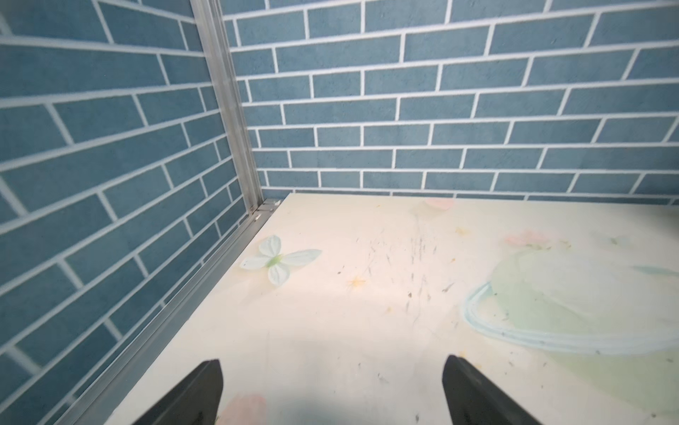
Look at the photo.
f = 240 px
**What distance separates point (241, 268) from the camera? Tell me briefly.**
Around 0.323m.

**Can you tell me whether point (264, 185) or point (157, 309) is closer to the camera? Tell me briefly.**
Should be point (157, 309).

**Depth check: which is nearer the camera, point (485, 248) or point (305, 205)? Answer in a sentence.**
I'd say point (485, 248).

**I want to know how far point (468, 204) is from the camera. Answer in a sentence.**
I'd estimate 0.434m.

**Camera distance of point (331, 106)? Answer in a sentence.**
It's 0.436m away.

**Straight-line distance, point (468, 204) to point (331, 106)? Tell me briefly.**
Somewhere around 0.301m.

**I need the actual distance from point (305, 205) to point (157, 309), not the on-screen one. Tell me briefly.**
Close to 0.277m.

